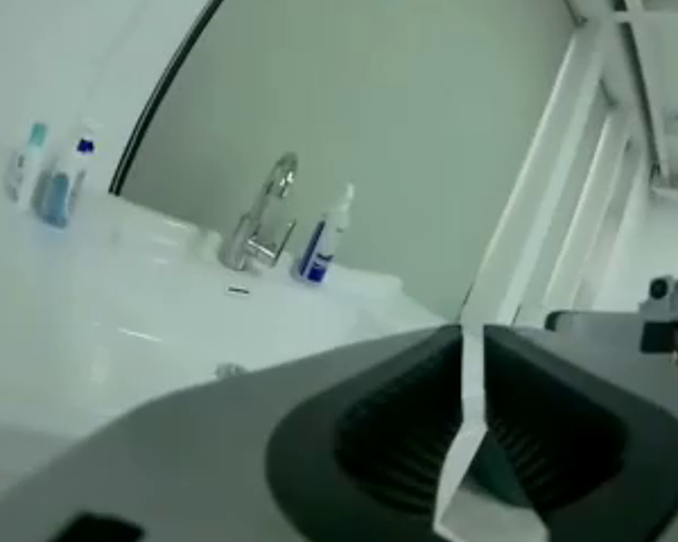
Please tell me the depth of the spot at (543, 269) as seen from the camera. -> 200.1 centimeters
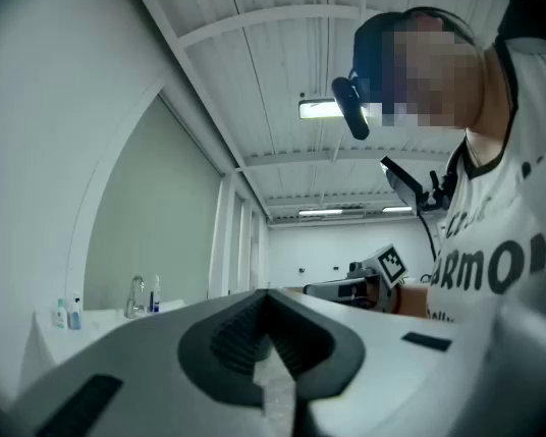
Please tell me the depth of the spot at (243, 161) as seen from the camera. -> 219.1 centimeters
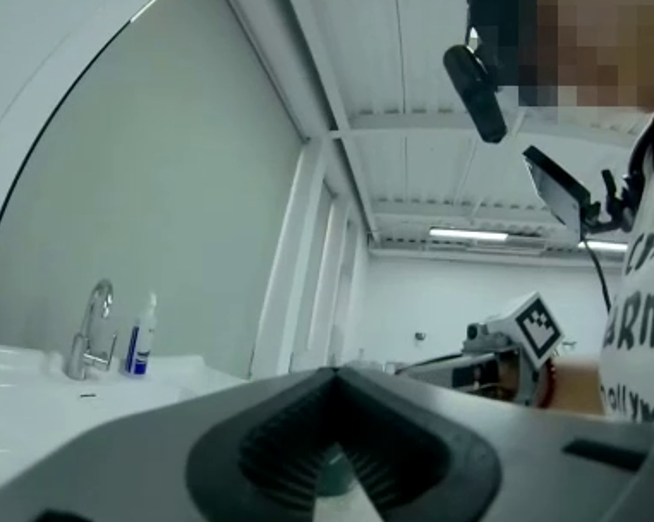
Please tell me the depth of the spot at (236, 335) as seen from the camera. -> 148.2 centimeters
